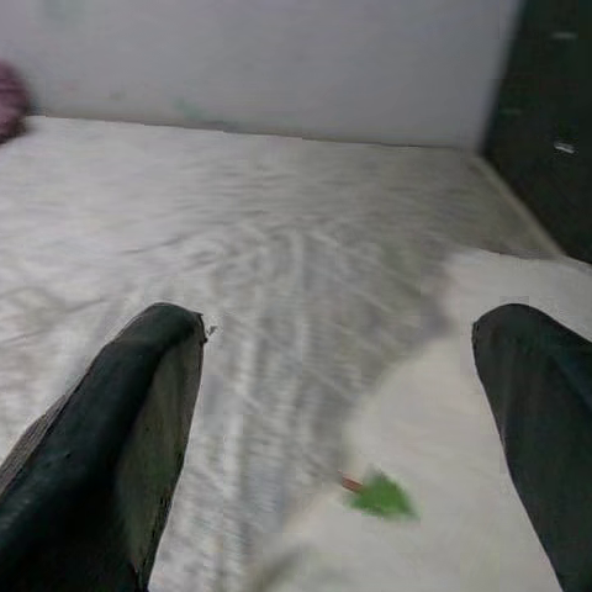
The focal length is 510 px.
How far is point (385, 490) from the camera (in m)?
0.367
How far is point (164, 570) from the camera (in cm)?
44.0
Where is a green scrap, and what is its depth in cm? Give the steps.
Pixel: (384, 495)
Edge pixels: (348, 496), (407, 496)
Size in pixels = 407 - 348 = 59 px
Actual size ≈ 4.2 cm
Depth = focal length · actual size / size in pixels = 510 · 4.2 / 59 = 36.3 cm
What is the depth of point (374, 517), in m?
0.352
